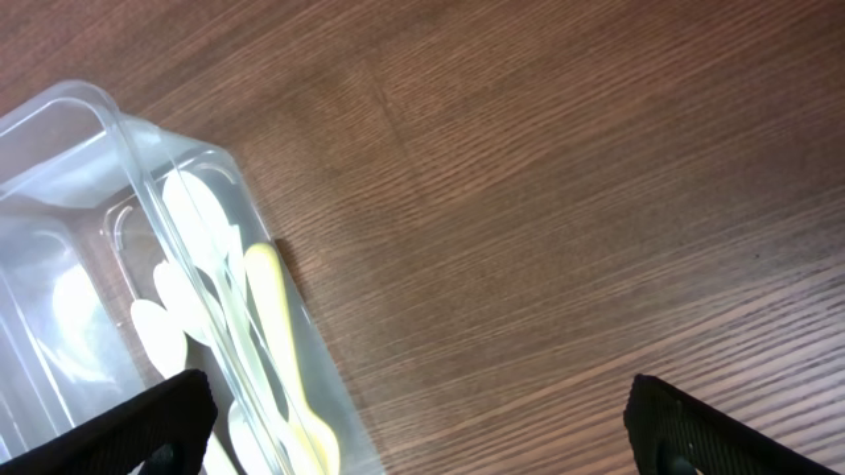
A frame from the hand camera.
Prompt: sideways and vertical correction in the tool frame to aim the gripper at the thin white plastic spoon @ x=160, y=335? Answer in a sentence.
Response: It's 165 mm to the left and 99 mm down.

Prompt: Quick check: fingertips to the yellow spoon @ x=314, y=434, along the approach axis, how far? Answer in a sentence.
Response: It's 111 mm.

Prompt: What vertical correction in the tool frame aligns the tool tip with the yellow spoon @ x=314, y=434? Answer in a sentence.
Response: Move 143 mm down.

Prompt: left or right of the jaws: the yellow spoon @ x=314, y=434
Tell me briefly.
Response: The yellow spoon @ x=314, y=434? left.

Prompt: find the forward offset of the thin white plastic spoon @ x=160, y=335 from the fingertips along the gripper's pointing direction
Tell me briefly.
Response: Something like 147 mm.

